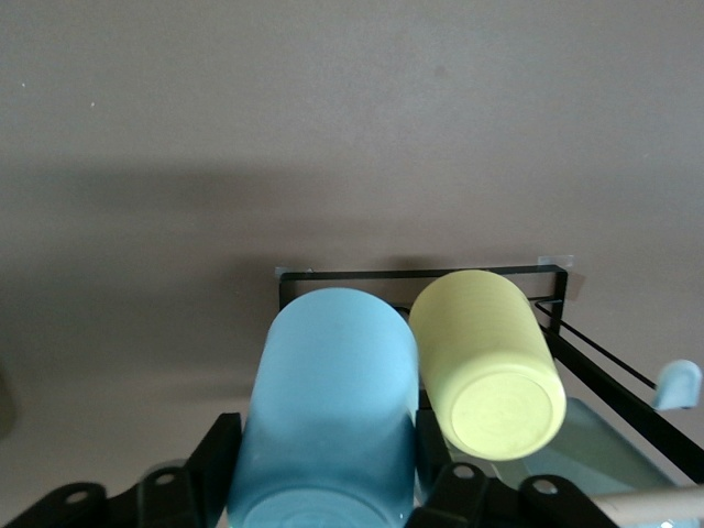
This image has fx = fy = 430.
**Question:** Along the camera's viewing axis, how much farther is point (493, 307) than the light blue cup located at (329, 407)?
[A] 4.7 centimeters
[B] 15.0 centimeters
[C] 2.6 centimeters
[D] 8.4 centimeters
**Answer:** [D]

**Question:** Is point (424, 325) farther from the camera than point (140, 414), or is it the other way around?
[A] point (424, 325)
[B] point (140, 414)
**Answer:** [B]

**Question:** Which is closer: point (300, 165), point (664, 261)?
[A] point (664, 261)
[B] point (300, 165)
**Answer:** [B]

**Question:** Estimate depth: point (79, 460).
[A] 34.5 centimeters
[B] 72.2 centimeters
**Answer:** [A]

**Question:** how about point (626, 199), is it farther than 17 centimeters from the camera
[A] Yes
[B] No
**Answer:** [A]

**Question:** What's the distance between point (140, 414) and the light blue cup located at (329, 407)?
[A] 28.1 centimeters
[B] 15.3 centimeters
**Answer:** [A]

